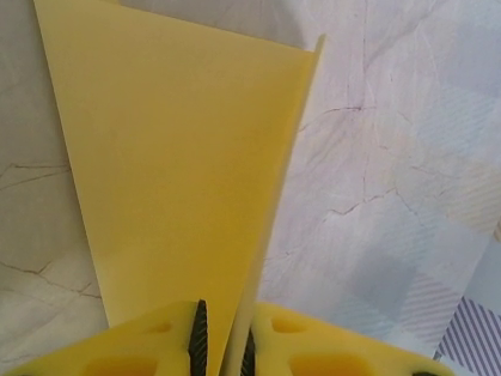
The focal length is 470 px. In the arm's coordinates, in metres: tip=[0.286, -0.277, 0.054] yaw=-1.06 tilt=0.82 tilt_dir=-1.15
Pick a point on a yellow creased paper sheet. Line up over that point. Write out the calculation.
Yellow creased paper sheet: pixel (181, 113)
Where the gripper would land: (120, 248)
Offset right in the picture ≈ 0.020 m
Offset up in the picture ≈ 0.029 m
Picture right, in the arm's axes = (cos(yaw), sin(yaw)) = (cos(-1.06), sin(-1.06)) = (0.489, -0.872)
Picture up, in the arm's axes = (-sin(yaw), cos(yaw)) = (0.872, 0.489)
Move = offset right * picture right + offset up * picture up = 0.020 * (0.489, -0.872) + 0.029 * (0.872, 0.489) = (0.035, -0.003) m
New position = tip + move = (0.286, -0.277) + (0.035, -0.003) = (0.321, -0.280) m
Length of the move = sqrt(0.035^2 + (-0.003)^2) = 0.035 m
Lined up before moving (within 0.02 m)? 0.035 >= 0.02, so no
